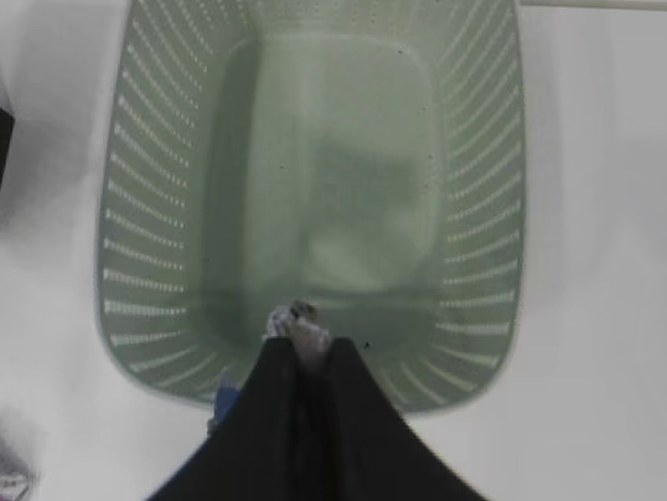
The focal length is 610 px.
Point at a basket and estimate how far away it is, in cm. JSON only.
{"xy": [315, 146], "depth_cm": 32.2}
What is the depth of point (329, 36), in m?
0.336
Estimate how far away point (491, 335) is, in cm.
22.4
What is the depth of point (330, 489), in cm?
10.0
